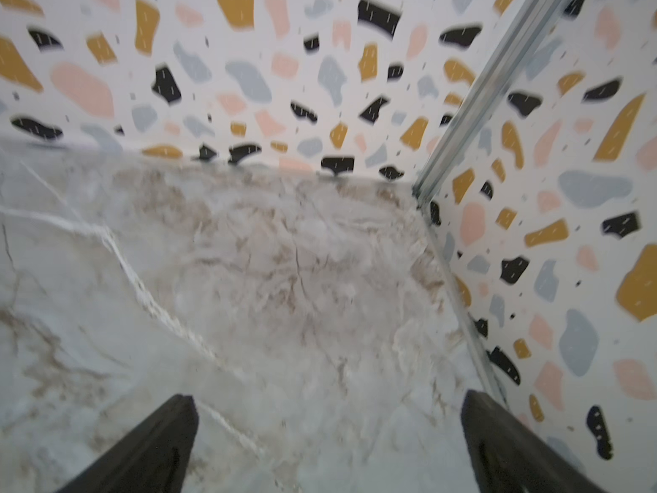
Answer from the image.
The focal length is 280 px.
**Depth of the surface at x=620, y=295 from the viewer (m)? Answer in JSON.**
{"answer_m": 0.263}

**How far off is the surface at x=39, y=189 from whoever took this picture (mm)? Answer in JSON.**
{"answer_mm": 313}

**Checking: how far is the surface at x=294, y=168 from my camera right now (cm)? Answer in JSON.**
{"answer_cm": 46.1}

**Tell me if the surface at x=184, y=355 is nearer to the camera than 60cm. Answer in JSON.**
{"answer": true}

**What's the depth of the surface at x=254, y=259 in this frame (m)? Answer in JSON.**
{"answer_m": 0.334}

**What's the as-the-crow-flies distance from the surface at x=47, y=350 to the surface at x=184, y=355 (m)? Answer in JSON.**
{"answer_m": 0.105}

